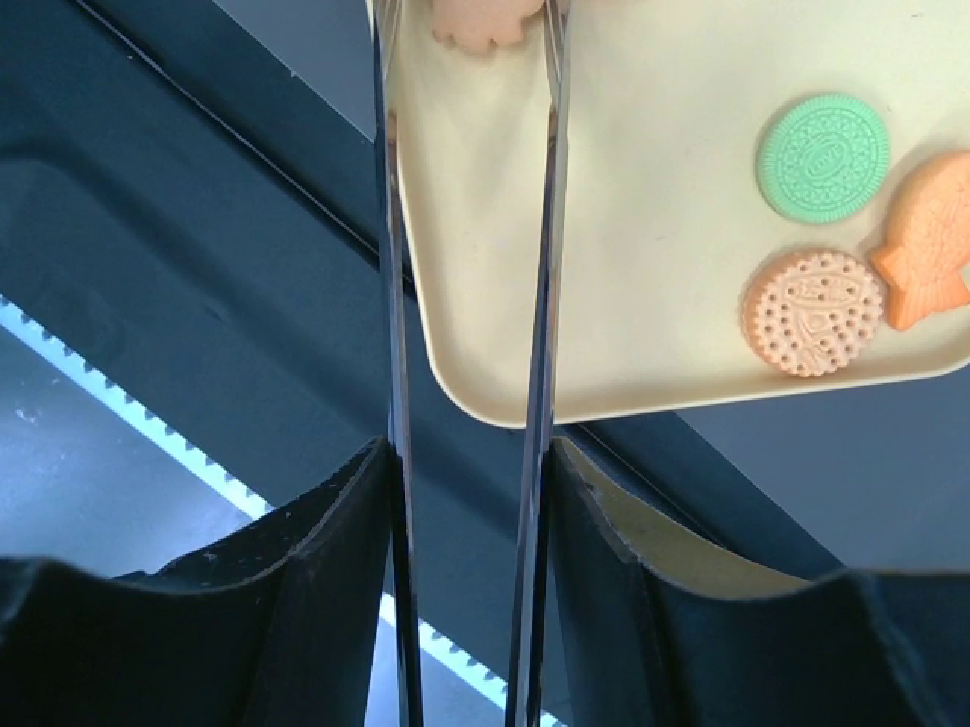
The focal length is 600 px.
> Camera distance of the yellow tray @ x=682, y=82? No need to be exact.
Somewhere near 21 cm.
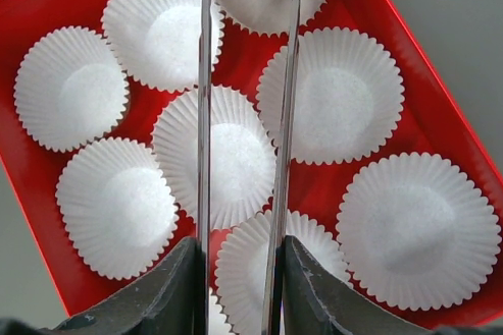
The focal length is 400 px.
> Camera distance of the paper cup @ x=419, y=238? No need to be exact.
Somewhere near 21 cm.
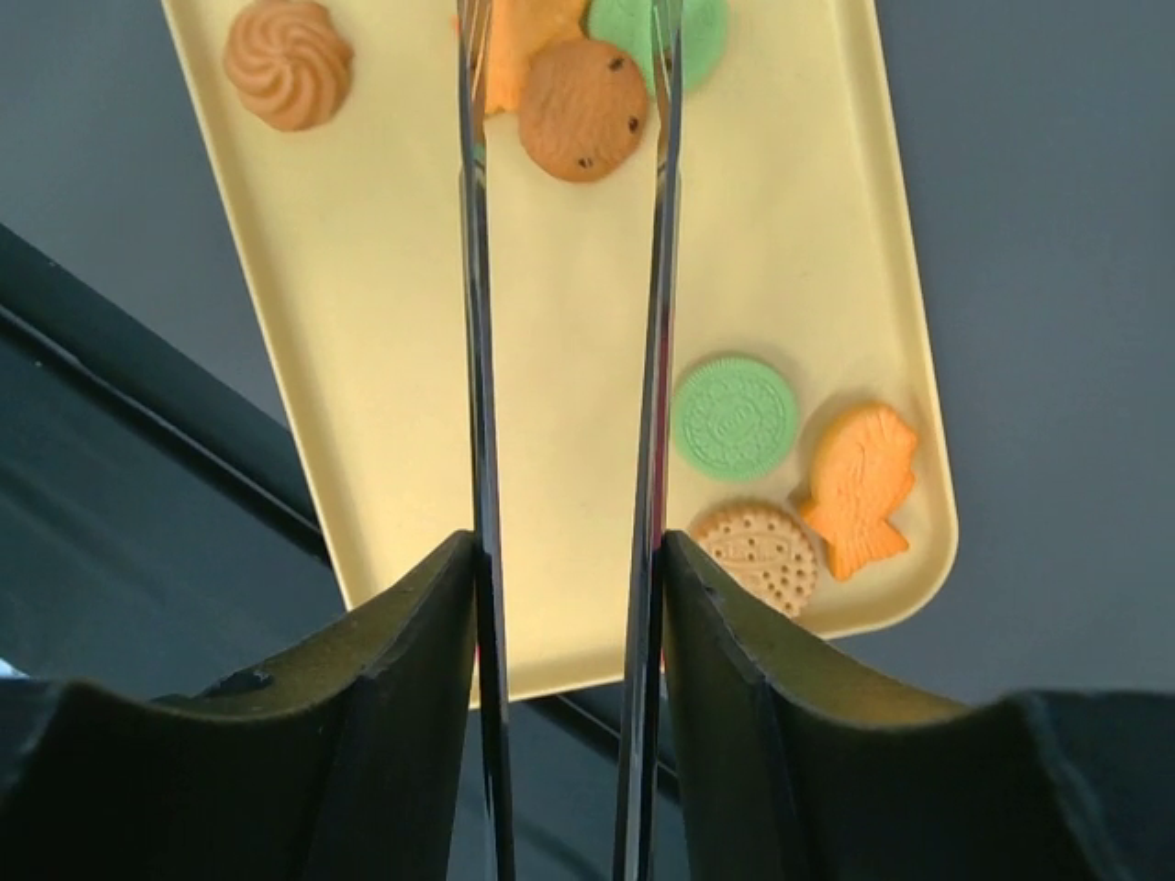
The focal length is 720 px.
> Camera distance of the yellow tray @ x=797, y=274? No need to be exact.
Somewhere near 25 cm.
